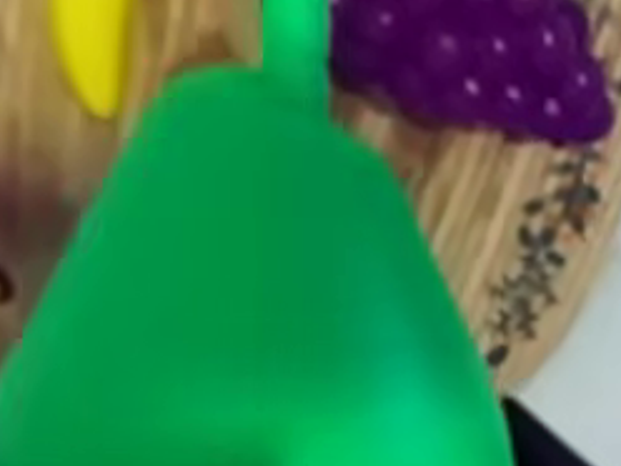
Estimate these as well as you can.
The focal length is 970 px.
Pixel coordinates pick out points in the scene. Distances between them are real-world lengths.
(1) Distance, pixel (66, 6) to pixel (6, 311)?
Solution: 12 cm
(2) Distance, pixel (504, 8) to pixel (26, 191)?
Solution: 18 cm
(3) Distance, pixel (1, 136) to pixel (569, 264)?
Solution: 21 cm
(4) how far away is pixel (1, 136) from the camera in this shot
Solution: 34 cm
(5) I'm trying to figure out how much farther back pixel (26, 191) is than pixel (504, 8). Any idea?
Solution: 5 cm
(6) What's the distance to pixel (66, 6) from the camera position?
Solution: 29 cm
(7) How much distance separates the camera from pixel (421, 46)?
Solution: 29 cm
